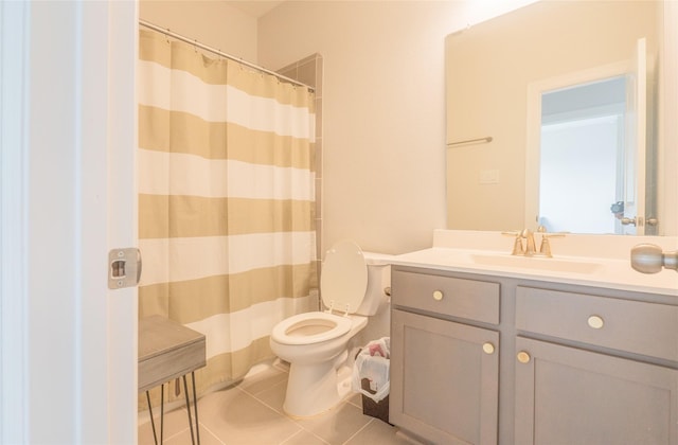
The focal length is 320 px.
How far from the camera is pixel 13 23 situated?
355 mm

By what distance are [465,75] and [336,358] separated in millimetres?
1604

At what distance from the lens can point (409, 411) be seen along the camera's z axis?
129 cm

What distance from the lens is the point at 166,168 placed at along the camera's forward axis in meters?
1.52

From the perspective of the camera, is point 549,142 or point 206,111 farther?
point 206,111

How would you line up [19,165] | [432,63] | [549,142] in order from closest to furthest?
[19,165]
[549,142]
[432,63]

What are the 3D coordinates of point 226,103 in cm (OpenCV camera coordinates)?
(-62, -66, 175)

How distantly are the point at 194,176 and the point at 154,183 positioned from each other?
0.19 meters

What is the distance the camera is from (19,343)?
0.36 m

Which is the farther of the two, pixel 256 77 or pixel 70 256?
pixel 256 77

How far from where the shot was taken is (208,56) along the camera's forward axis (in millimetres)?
1771

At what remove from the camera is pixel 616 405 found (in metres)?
0.89

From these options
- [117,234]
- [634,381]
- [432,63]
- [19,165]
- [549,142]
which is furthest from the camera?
[432,63]

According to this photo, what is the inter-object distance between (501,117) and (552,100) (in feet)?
0.67

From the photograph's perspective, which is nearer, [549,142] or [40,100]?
[40,100]

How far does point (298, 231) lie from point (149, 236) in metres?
0.88

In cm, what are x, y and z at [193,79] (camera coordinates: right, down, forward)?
(-75, -73, 162)

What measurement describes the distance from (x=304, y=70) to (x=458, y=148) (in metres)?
1.29

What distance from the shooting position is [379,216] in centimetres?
191

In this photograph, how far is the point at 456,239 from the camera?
1.61 meters

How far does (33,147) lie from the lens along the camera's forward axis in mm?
352

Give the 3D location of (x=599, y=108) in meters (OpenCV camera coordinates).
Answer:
(1.04, -0.46, 1.26)

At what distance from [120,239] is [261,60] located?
2569 mm
